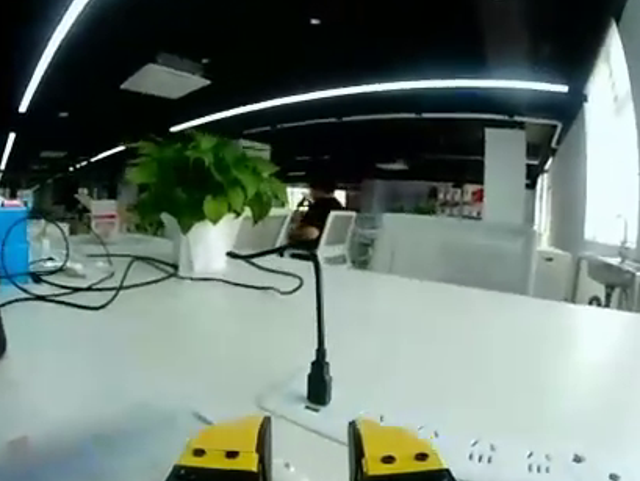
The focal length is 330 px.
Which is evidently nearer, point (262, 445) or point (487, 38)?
point (262, 445)

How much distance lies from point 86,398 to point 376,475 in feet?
0.774

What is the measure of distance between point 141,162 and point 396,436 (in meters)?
0.690

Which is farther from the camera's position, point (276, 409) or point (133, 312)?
point (133, 312)

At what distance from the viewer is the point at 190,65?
131.47 inches

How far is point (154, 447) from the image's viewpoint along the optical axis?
0.149 m

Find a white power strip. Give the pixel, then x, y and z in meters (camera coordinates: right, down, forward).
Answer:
[493,453], at (0.114, 0.137, 0.162)

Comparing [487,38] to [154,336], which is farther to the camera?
[487,38]

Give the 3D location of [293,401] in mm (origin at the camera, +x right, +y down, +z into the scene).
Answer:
(-21, 122, 231)

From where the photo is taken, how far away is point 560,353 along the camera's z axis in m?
0.312

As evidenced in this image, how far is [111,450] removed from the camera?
136 millimetres

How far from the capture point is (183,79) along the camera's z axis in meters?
3.444

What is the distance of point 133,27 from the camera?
247.1 cm

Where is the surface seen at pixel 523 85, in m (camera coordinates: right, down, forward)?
(2.243, -1.773, 2.905)

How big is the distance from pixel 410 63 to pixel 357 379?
373.4 centimetres

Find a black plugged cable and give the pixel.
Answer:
(320, 383)

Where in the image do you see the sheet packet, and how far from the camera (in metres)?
(100, 478), 0.111 metres

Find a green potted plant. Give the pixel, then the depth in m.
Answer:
(199, 188), 0.626 m

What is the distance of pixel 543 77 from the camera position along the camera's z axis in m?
2.746

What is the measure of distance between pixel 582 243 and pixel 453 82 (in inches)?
91.00

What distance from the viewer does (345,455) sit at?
172 millimetres
